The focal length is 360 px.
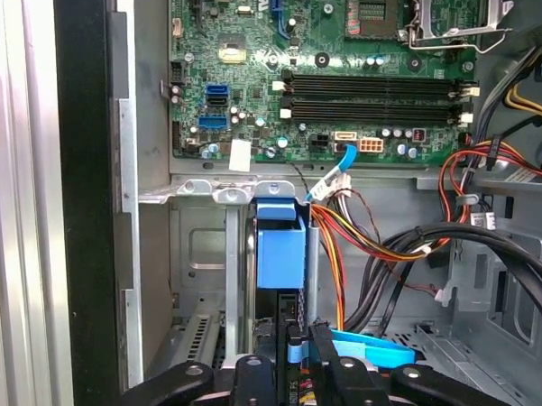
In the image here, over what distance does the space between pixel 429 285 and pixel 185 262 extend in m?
0.223

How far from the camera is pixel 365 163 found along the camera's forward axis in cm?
30.0

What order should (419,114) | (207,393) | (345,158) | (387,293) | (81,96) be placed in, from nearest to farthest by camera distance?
1. (207,393)
2. (81,96)
3. (345,158)
4. (419,114)
5. (387,293)

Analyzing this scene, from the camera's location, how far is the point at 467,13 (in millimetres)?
285

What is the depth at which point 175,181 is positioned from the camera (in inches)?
11.77

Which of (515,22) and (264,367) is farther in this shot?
(515,22)

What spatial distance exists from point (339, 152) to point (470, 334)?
0.183 metres

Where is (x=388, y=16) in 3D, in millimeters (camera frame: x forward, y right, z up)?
(285, 93, 148)

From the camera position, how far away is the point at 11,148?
30.3 cm

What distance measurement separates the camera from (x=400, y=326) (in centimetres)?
32.4

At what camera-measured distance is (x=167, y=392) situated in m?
0.092

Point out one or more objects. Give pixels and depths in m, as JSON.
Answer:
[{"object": "disk", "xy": [289, 308], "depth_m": 0.164}]

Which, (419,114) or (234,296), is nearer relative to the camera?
(234,296)

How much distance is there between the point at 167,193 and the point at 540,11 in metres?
0.267

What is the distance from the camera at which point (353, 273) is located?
31.6cm

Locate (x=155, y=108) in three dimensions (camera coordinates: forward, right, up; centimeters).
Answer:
(24.6, -8.0, 6.5)

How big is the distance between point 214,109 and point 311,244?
0.544 feet

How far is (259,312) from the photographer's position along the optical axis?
16.5 cm
